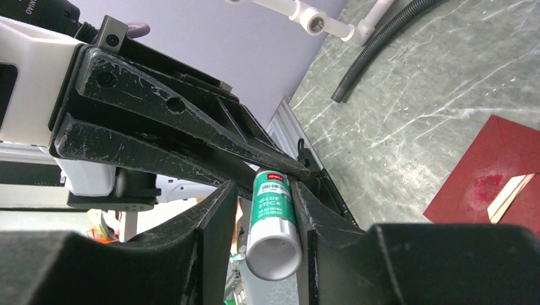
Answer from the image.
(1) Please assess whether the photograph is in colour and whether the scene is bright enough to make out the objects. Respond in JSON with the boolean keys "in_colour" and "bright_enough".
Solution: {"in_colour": true, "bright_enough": true}
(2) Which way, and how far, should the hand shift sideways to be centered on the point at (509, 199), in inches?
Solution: Should be 11.3 inches to the right.
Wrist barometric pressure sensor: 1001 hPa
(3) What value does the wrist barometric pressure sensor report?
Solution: 1001 hPa
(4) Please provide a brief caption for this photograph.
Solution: Robotic gripper beside a marbled surface
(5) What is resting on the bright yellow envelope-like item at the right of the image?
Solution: The item is dark red, not yellow; a pale, flat piece lies on it.
